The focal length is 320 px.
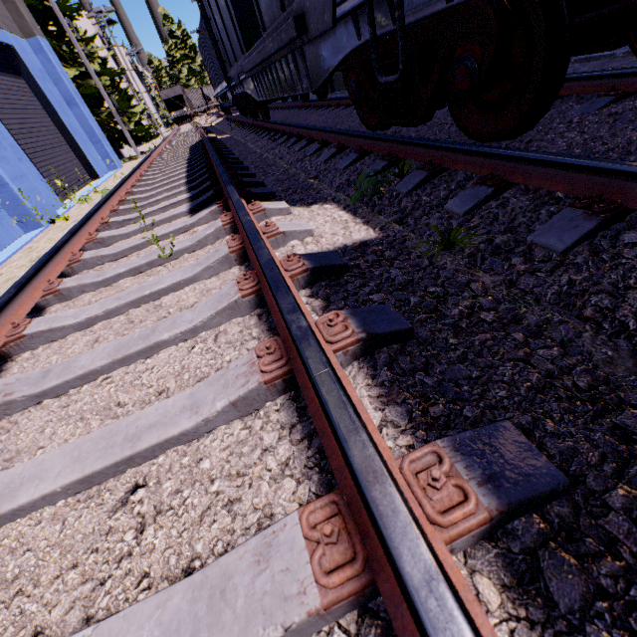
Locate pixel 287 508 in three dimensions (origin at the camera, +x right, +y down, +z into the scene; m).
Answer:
(-0.10, 0.62, 1.03)

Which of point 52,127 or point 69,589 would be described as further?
point 52,127

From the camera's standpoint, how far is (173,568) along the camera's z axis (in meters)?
1.01

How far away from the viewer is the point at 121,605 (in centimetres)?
96

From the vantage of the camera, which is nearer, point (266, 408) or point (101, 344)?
point (266, 408)

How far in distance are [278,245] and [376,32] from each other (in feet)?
7.35

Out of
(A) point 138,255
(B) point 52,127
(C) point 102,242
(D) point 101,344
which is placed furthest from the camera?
(B) point 52,127

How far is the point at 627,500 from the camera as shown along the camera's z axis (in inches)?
33.2

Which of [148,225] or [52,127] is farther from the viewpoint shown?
[52,127]

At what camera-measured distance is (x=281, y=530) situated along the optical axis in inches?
34.4

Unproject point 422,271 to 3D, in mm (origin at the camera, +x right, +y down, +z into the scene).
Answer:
(658, -299, 2016)

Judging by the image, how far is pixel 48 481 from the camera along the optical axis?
4.28ft

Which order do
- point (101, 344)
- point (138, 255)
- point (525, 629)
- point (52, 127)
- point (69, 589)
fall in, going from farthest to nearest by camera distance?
point (52, 127) > point (138, 255) > point (101, 344) > point (69, 589) > point (525, 629)

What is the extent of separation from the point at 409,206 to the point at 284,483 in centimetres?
244

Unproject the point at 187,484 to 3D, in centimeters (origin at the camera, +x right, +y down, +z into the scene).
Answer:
(-50, 64, 122)

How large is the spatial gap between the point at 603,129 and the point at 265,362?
136 inches

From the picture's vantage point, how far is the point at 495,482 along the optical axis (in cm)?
83

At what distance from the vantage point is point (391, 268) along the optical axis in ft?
6.82

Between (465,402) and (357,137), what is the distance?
4.32m

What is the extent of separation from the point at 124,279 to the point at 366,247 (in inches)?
93.5

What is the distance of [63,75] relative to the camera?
13.4 meters

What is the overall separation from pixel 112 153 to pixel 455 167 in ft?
59.6

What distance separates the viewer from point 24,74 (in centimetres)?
1158
